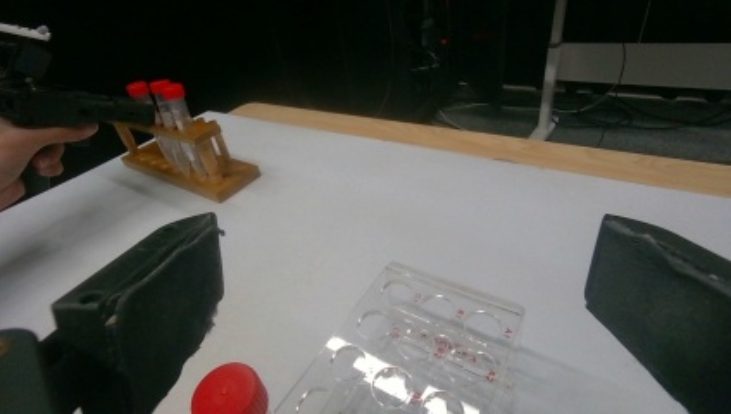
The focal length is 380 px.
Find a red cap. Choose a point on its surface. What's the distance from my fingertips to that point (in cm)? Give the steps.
Where the fingertips would meet: at (394, 228), depth ≈ 11.2 cm
Red cap: at (230, 392), depth ≈ 20.4 cm
Ahead = object depth - fingertip depth = 20.4 - 11.2 = 9.2 cm
Right of the fingertips ≈ -8.3 cm
Down from the fingertips ≈ 9.5 cm
Distance = sqrt(ahead^2 + right^2 + down^2) = sqrt(9.2^2 + (-8.3)^2 + 9.5^2) = 15.6 cm
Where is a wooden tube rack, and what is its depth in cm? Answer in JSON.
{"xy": [231, 173], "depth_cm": 46.8}
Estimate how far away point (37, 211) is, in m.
0.491
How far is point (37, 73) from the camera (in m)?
0.365
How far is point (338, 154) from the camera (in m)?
0.497
